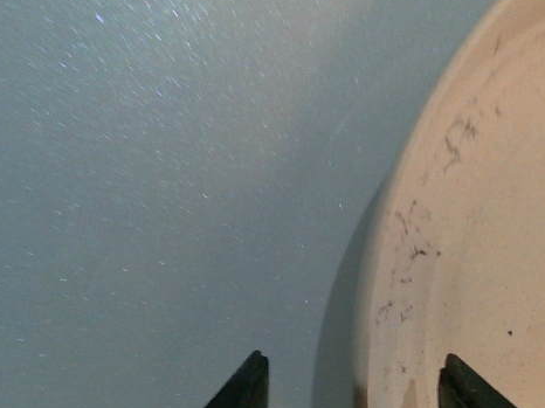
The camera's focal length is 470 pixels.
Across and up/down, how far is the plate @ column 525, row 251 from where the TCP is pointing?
50 millimetres right; 10 millimetres up
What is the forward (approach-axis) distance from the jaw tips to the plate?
35 millimetres
